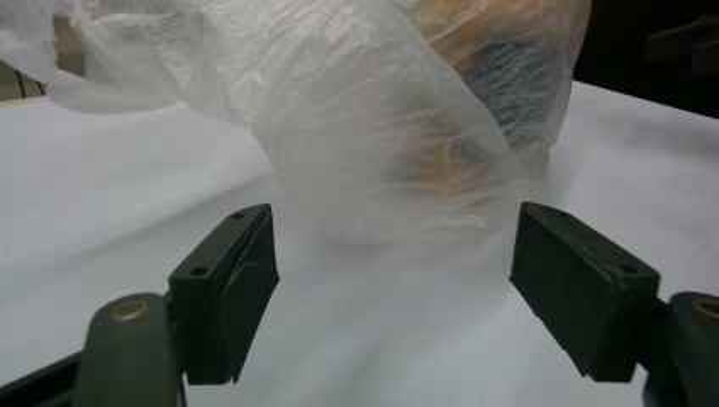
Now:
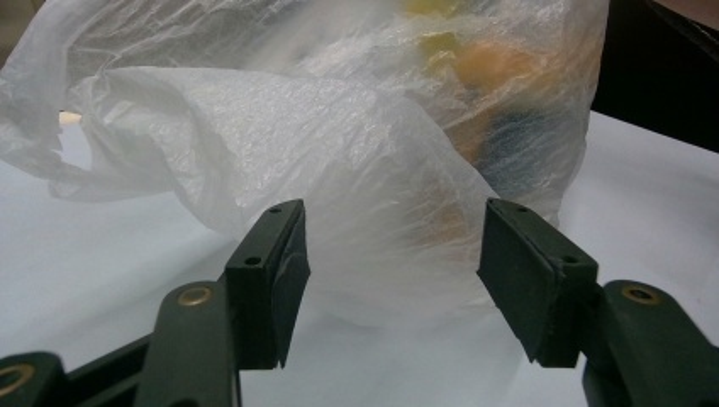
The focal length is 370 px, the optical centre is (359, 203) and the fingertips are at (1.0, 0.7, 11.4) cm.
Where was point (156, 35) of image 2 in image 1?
out of view
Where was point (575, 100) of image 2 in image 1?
[554, 17]
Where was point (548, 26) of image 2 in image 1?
out of view
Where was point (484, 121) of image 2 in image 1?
[463, 35]
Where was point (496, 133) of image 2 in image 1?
[476, 48]
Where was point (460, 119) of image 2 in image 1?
[441, 34]
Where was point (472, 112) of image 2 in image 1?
[452, 27]
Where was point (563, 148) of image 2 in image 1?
[545, 66]
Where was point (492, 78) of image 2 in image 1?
out of view
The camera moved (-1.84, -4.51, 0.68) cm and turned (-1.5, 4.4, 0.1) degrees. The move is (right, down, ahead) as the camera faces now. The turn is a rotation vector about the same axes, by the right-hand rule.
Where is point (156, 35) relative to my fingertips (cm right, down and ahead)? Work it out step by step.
Same point in image 1: out of view, so can't triangulate
Depth by eye ≈ 15.3 cm
Right of the camera ≈ -8.5 cm
Down from the camera ≈ -7.1 cm
Offset = (right, down, depth) - fingertips = (-8.5, -7.1, 15.3) - (1.0, 0.7, 11.4) = (-9.5, -7.8, 3.9) cm
Would the fingertips close on that exact spot? no
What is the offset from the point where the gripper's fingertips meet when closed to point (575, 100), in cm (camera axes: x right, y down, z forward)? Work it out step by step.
Same point in image 1: (554, 17)
Lens distortion: small
Without the rotation = (554, 17) rotated by (1.5, -4.4, -0.1) degrees = (521, 11)
Shift in y = 11 - 100 = -89 px
Pixels from centre = 11 - 203 = -192 px
Depth = (focal length · move down - pixels from centre · move ahead) / shift = (370 · (-4.51) - (-192) · 0.68) / (-89) = (-1668.7 - (-130.56)) / (-89) = -1538.14 / (-89) = 17.3 cm
Right of the camera = (x - centre x) · depth / focal length = (575 - 359) · 17.3 / 370 = 10.1 cm
Down from the camera = (y - centre y) · depth / focal length = (100 - 203) · 17.3 / 370 = -4.8 cm
Offset = (right, down, depth) - fingertips = (10.1, -4.8, 17.3) - (1.0, 0.7, 11.4) = (9.1, -5.5, 5.9) cm
Would the fingertips close on that exact spot? no
